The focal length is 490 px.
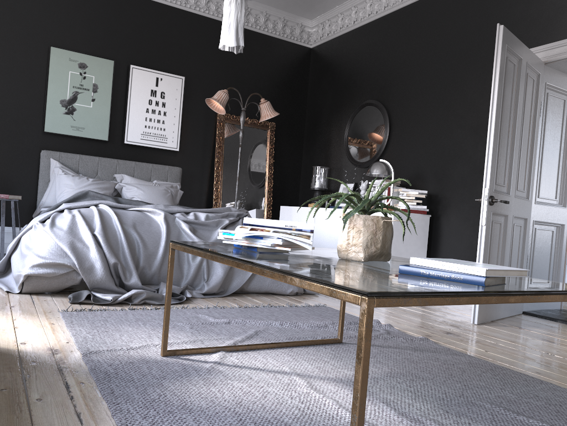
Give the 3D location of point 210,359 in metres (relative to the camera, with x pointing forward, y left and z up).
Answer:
(2.38, 0.35, -0.66)

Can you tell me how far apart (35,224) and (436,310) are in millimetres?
3475

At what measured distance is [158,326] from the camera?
293 cm

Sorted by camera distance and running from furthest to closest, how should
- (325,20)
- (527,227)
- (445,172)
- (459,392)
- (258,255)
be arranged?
(325,20)
(445,172)
(527,227)
(459,392)
(258,255)

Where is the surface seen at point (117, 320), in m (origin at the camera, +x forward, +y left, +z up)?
(3.00, 1.01, -0.60)

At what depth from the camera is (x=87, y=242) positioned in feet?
12.3

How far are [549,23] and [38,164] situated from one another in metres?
5.85

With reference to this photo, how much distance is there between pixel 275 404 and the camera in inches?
73.9

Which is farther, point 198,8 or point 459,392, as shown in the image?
point 198,8

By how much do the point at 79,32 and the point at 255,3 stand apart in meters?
2.61

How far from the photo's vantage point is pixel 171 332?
2.83 m

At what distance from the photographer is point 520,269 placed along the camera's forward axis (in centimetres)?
155

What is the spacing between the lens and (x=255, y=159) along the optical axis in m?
7.57

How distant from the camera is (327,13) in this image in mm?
7542

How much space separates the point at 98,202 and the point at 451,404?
330 cm

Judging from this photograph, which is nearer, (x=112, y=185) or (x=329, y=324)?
(x=329, y=324)

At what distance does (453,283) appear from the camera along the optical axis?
4.88ft

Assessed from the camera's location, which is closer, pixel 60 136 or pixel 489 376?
pixel 489 376

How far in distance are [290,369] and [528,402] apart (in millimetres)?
1050

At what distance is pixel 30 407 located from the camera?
5.53 feet

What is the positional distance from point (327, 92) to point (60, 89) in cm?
379

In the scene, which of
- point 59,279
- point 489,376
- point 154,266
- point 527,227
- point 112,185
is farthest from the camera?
point 112,185

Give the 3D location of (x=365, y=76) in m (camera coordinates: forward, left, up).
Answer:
(6.84, -1.15, 2.03)
